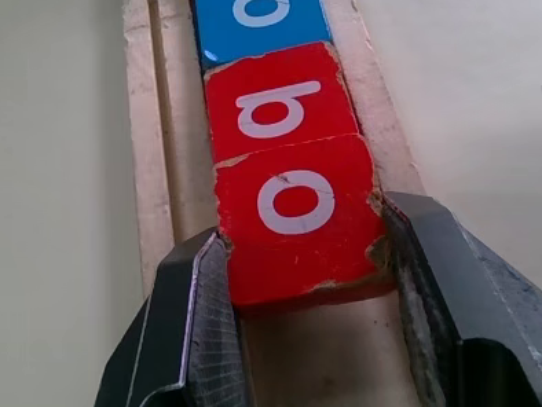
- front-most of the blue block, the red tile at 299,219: The red tile
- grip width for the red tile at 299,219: 2.8cm
